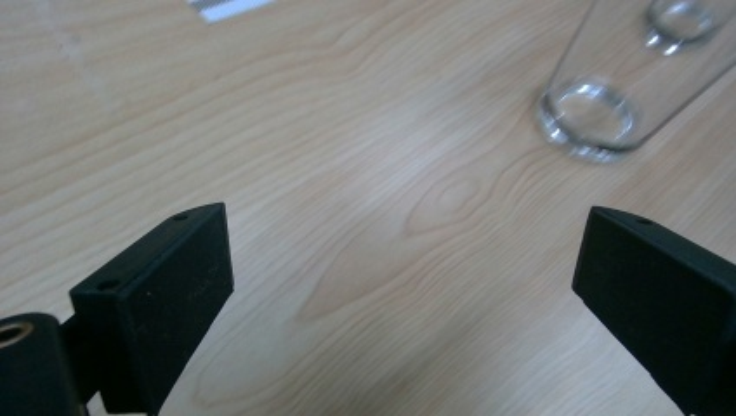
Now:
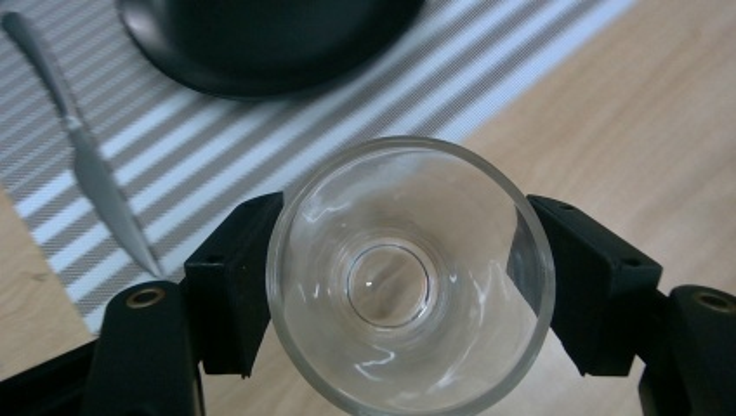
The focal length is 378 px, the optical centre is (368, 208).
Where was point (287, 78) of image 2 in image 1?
out of view
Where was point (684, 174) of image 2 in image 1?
out of view
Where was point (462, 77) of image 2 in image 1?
out of view
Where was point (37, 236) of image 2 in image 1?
out of view
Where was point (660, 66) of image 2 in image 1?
out of view
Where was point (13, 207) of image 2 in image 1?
out of view
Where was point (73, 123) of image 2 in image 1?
out of view
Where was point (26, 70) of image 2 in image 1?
out of view
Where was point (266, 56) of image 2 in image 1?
out of view
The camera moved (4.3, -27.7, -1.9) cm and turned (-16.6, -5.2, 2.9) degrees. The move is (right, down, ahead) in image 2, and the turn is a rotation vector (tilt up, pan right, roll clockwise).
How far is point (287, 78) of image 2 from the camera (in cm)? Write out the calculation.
Same point in image 1: out of view, so can't triangulate
Estimated depth ~ 23.5 cm
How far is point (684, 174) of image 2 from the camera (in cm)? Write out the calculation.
Same point in image 1: out of view, so can't triangulate
Estimated depth ~ 23.1 cm
